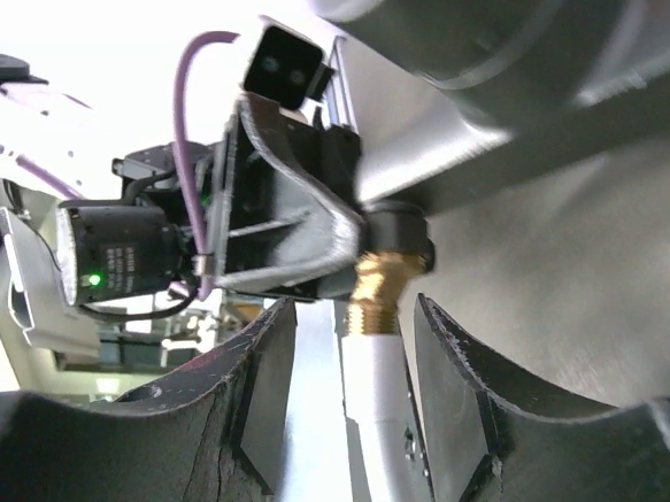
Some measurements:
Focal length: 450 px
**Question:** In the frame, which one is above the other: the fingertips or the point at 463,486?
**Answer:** the fingertips

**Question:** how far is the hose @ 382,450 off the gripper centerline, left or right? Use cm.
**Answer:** 0.8 cm to the right

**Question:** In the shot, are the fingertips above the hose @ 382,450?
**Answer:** yes

